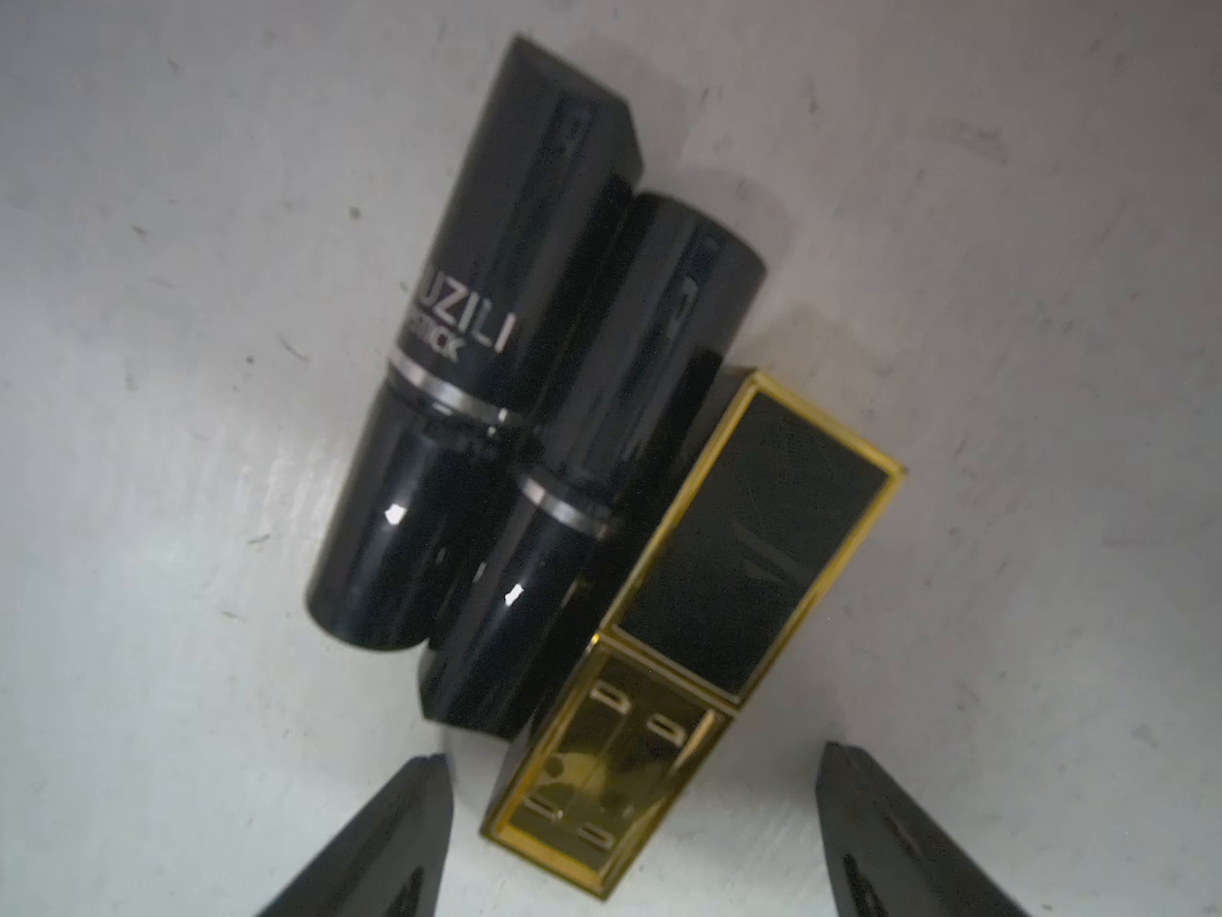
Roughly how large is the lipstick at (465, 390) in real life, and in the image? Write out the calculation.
True size ≈ 7.8 cm
Opposite edges: (367, 647), (586, 76)
Size in pixels = √((586 − 367)² + (647 − 76)²) = 612 px
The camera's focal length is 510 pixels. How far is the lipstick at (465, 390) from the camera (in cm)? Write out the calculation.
Depth = focal length × true size ÷ size in pixels = 510 × 7.8 ÷ 612 = 6.5 cm
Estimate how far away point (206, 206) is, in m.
0.080
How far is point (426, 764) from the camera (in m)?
0.091
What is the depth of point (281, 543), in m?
0.092
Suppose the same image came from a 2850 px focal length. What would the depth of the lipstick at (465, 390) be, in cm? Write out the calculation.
Depth = focal length × true size ÷ size in pixels = 2850 × 7.8 ÷ 612 = 36.3 cm
